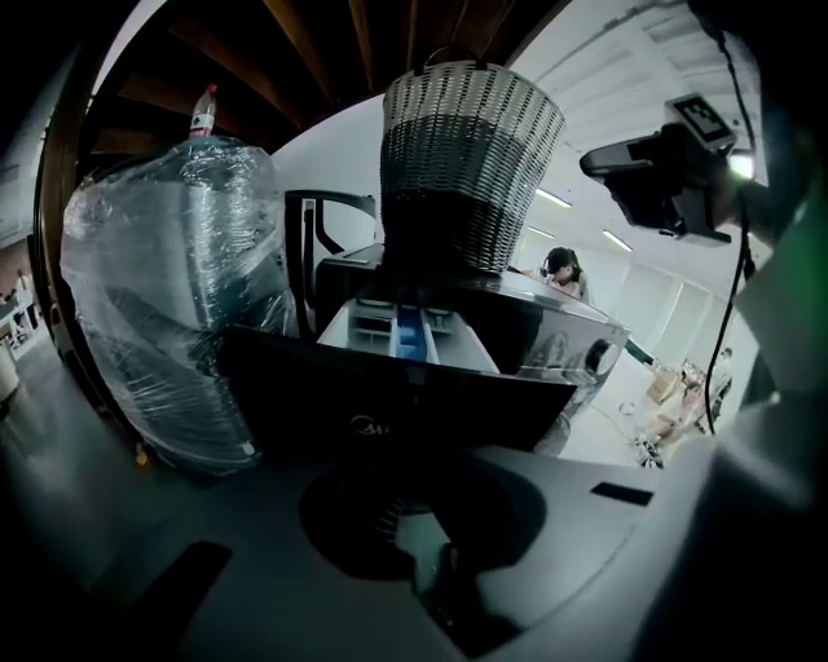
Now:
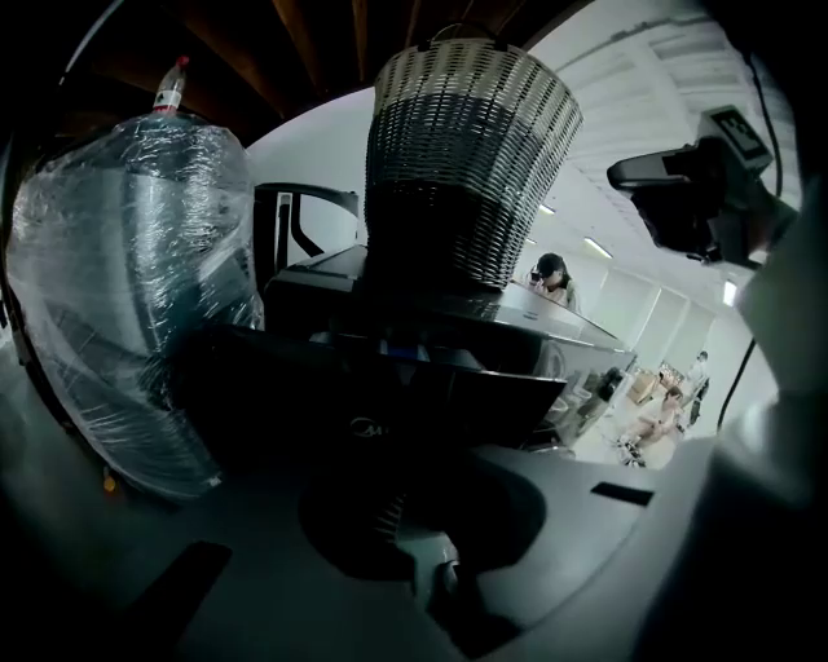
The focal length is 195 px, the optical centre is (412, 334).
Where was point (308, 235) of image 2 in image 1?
[331, 236]
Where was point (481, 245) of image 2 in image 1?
[475, 237]
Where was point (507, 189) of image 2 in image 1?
[495, 190]
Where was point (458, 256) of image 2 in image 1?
[456, 248]
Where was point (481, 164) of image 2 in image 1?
[471, 172]
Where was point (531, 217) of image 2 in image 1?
[521, 212]
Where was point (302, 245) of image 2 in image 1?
[325, 244]
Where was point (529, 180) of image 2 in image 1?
[515, 180]
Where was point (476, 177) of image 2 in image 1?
[468, 183]
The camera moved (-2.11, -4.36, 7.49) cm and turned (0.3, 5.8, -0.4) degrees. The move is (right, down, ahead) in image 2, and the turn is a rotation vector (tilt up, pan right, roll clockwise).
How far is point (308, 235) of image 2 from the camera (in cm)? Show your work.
Match in image 1: (331, 236)
Lens distortion: too large to triangulate
Estimated depth ≈ 82.8 cm
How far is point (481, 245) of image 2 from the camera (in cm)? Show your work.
Match in image 1: (475, 237)
Lens distortion: too large to triangulate
Estimated depth ≈ 28.3 cm
